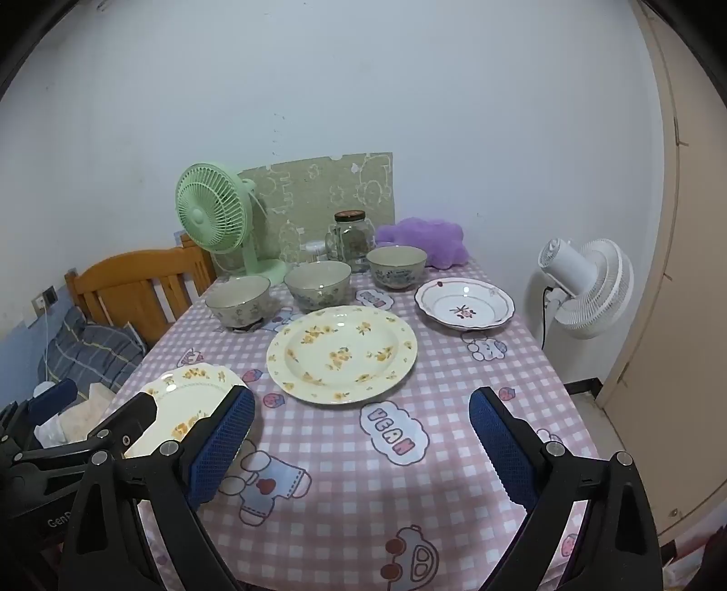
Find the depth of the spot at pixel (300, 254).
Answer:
76.4 centimetres.
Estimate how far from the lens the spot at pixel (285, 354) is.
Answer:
Looks like 37.7 centimetres.
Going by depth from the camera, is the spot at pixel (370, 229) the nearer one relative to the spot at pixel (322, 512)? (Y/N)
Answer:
N
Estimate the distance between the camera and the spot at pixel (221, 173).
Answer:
I'd estimate 44.8 centimetres.
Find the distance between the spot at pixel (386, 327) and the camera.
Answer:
Approximately 41.4 centimetres.
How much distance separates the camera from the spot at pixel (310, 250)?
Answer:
Depth: 64.8 centimetres.
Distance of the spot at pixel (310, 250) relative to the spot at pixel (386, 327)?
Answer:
Just about 32.9 centimetres.
